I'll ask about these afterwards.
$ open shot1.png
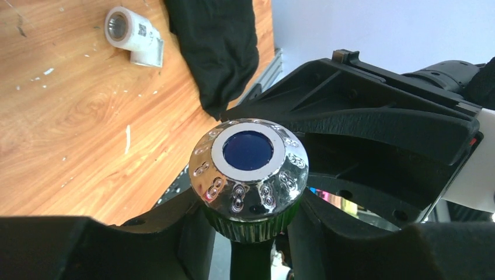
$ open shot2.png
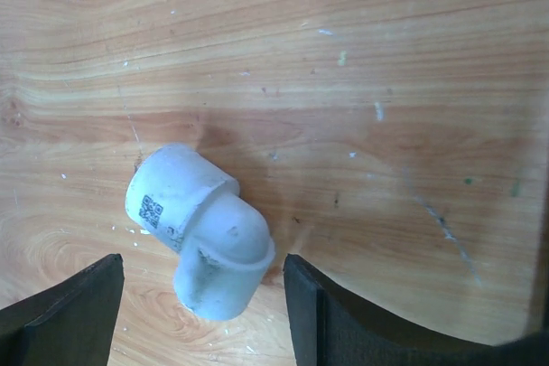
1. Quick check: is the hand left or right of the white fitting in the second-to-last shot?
Right
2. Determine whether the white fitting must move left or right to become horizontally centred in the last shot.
Right
